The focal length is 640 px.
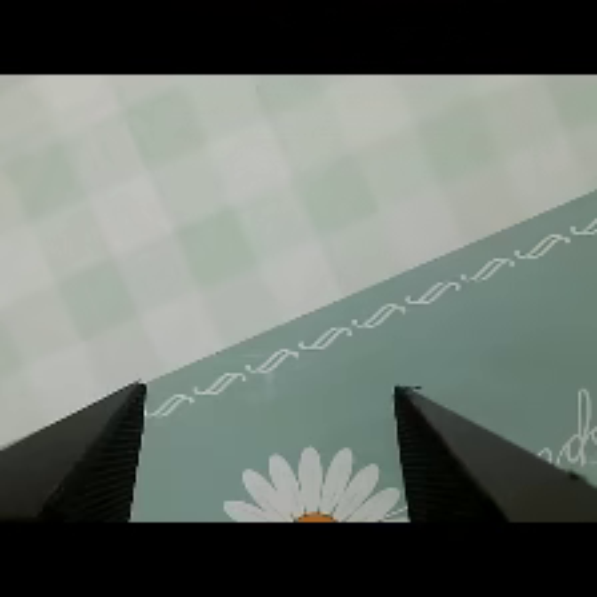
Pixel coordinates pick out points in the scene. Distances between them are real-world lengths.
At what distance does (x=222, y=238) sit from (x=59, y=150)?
11.1 centimetres

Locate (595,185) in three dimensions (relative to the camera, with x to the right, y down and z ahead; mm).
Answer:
(189, -74, 381)

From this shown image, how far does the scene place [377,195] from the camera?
383 mm

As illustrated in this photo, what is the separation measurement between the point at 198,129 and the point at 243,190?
0.045 metres

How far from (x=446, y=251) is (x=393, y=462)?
0.432 ft

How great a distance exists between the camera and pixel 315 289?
0.387 meters

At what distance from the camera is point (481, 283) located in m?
0.385

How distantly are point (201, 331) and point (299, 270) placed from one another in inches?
2.77

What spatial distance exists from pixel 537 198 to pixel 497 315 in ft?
0.242

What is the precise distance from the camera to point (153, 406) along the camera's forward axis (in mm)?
391

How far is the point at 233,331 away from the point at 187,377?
0.129ft

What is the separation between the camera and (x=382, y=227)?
38.4 cm

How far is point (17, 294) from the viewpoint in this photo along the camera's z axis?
39.0 cm

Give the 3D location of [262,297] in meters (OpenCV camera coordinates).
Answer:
(-0.010, -0.007, 0.387)

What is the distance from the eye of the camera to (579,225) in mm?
382

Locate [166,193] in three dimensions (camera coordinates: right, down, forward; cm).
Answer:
(-6.7, -7.0, 38.5)

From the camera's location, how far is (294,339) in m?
0.389

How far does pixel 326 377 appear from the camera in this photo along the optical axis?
38.9 cm
